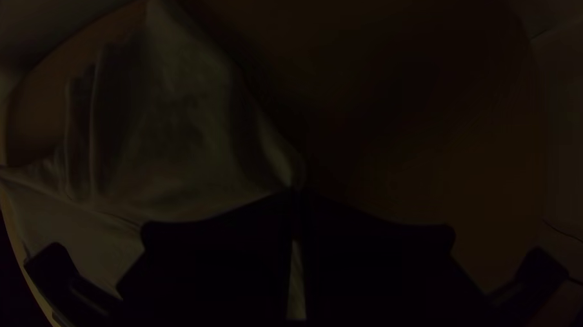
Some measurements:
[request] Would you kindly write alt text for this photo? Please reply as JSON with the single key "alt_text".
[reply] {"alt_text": "Dim view of a crumpled pale cloth on a brown surface, with a dark gripper at the bottom"}
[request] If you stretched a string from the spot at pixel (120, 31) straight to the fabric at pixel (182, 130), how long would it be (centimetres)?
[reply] 9.9
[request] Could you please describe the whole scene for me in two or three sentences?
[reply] The photo is very dark and shows a pale, rumpled piece of fabric lying on the left side of a brownish surface with a curved edge. The dark shapes of a gripper come in from the bottom of the view. The right side of the surface looks mostly bare.
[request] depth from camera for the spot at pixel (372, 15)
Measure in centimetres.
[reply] 12.0
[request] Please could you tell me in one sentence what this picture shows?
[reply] It shows a dimly lit, wrinkled light-coloured cloth on a brown surface, seen from above a dark gripper.
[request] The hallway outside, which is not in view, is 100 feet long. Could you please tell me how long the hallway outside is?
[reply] 100 feet
